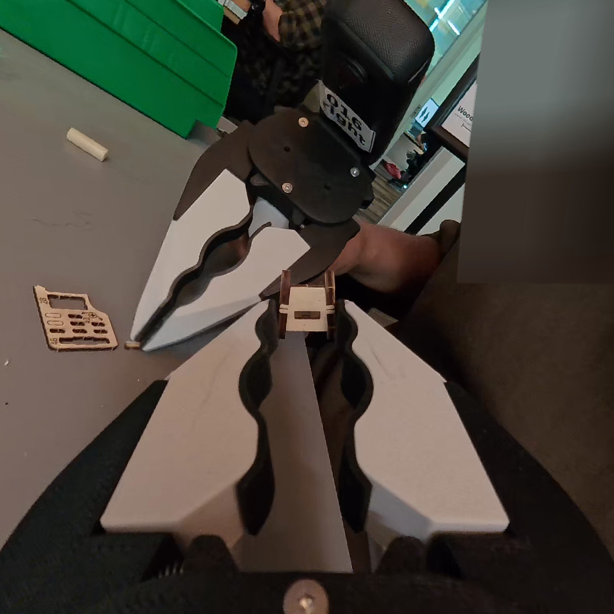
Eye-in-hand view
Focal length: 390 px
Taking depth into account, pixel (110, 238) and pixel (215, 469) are 21.5 cm apart.
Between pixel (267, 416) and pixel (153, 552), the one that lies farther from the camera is pixel (267, 416).
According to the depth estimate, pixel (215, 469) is 7.0 cm from the camera.
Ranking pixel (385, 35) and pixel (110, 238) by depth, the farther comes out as pixel (110, 238).
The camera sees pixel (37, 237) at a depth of 20.8 cm.
